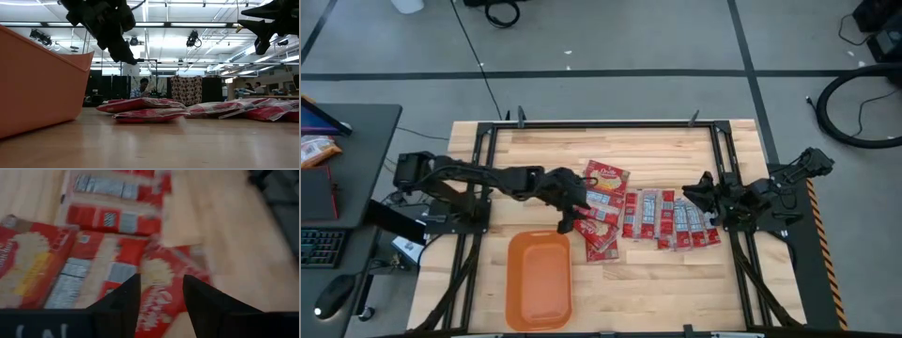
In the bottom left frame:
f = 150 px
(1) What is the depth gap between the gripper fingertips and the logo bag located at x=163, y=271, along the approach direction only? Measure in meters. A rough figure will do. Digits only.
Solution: 0.12
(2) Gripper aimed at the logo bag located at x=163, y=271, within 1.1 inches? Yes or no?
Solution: no
